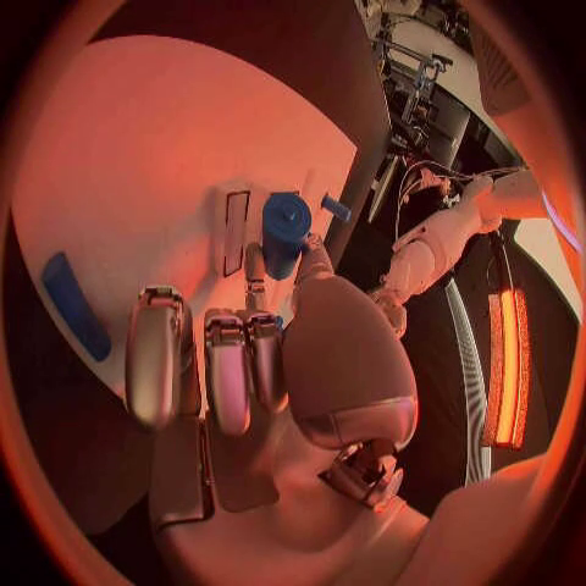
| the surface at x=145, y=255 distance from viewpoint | 73 millimetres |
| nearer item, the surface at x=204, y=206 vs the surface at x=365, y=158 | The surface at x=204, y=206 |
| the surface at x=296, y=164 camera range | 142 millimetres |
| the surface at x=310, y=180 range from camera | 175 millimetres |
